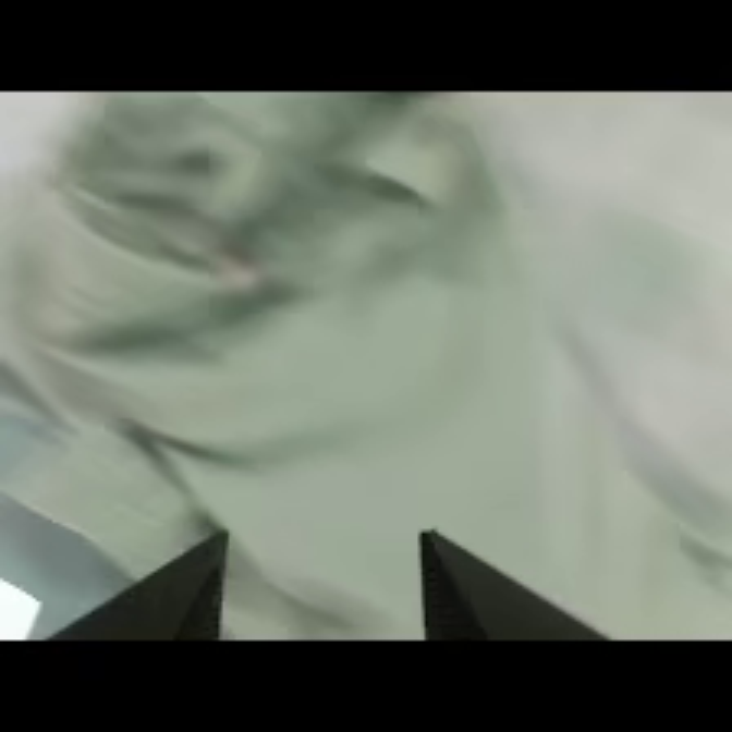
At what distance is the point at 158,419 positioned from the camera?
12.51 inches

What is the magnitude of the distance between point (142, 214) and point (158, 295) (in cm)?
3.4

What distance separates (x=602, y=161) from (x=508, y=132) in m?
0.035

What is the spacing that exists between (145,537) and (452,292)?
16.7 cm

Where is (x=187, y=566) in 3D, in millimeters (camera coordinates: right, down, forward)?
(-29, 36, 168)

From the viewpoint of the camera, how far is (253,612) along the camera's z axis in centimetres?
32.0

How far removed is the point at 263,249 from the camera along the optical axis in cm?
29.7

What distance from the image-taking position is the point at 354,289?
0.291 meters

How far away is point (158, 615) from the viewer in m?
0.141

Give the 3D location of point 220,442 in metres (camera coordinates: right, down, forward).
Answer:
(-0.040, 0.015, 0.313)

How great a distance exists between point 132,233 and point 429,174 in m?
0.123

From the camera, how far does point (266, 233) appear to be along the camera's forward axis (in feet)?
0.971

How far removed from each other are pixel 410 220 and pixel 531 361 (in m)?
0.070

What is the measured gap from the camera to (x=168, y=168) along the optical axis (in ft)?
0.989

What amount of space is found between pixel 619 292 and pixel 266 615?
0.625 feet

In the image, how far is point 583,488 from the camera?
28.5 centimetres

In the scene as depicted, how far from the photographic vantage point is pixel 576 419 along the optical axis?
0.281m

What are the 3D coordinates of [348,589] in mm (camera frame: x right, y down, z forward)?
(13, 75, 310)
